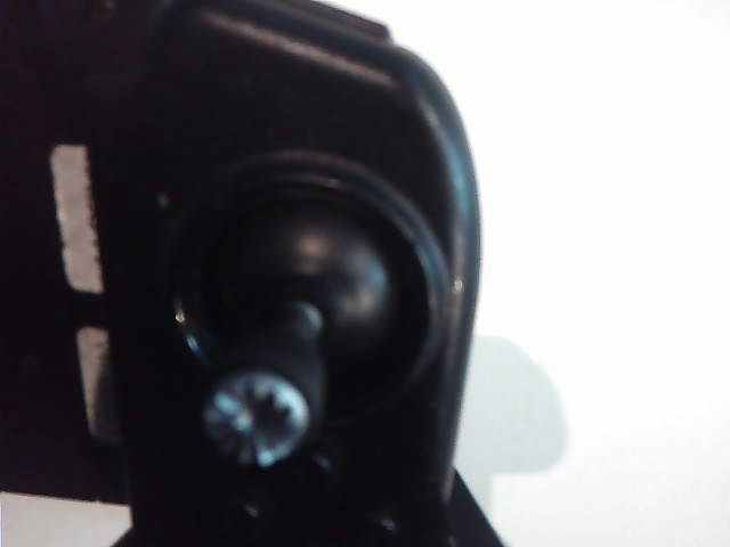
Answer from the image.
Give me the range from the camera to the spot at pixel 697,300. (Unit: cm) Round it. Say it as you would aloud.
ten centimetres
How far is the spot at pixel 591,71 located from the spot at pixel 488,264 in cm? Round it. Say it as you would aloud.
four centimetres
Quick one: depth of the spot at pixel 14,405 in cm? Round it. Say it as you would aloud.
nine centimetres
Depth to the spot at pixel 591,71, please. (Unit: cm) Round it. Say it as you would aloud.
nine centimetres
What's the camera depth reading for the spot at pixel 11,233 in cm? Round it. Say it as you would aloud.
eight centimetres
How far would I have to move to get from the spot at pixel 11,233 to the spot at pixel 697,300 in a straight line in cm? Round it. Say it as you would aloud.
twelve centimetres
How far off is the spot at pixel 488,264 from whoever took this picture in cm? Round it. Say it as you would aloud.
ten centimetres
